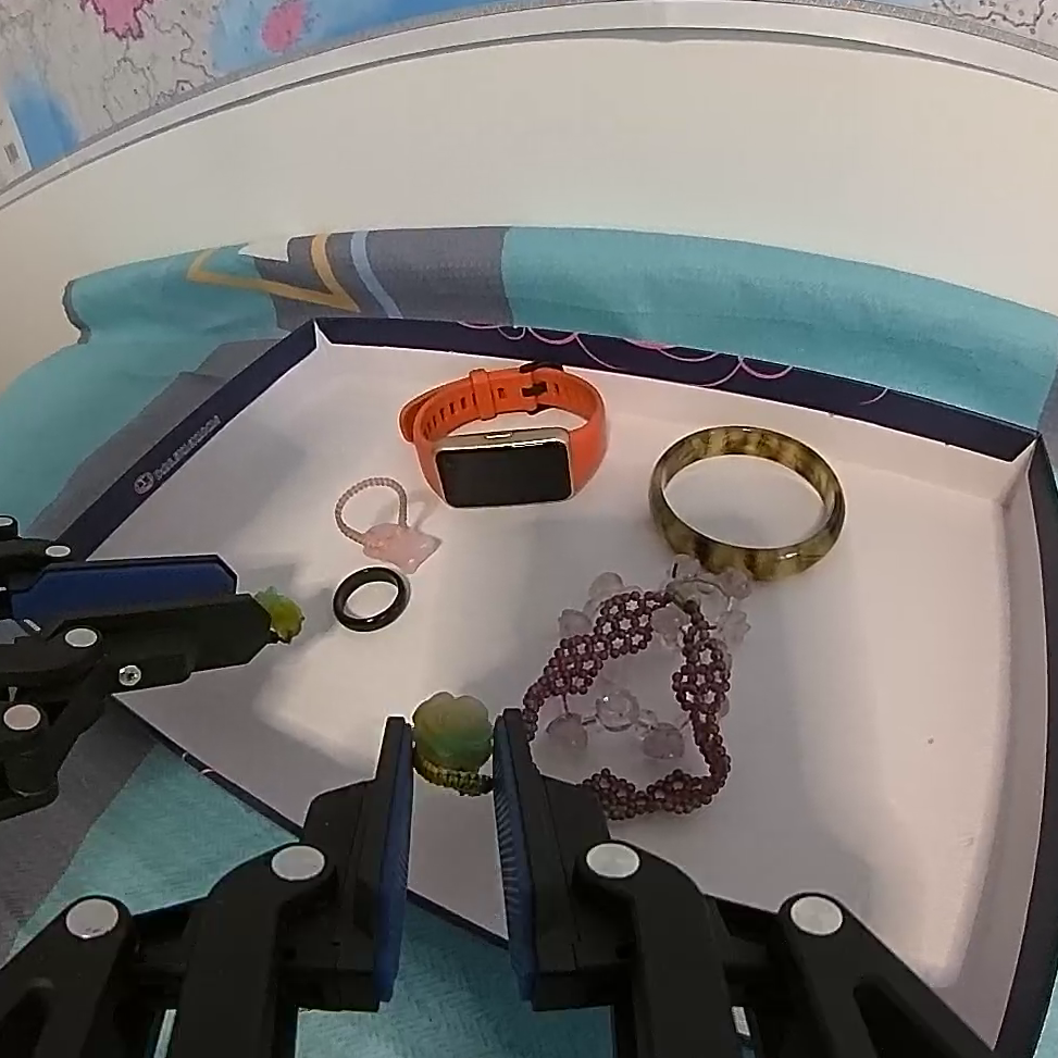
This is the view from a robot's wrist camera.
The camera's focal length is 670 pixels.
The true width of the orange smartwatch seen at (494, 467) is 0.063 meters.
The z-distance from the camera to the orange smartwatch seen at (494, 467) is 0.203 meters.
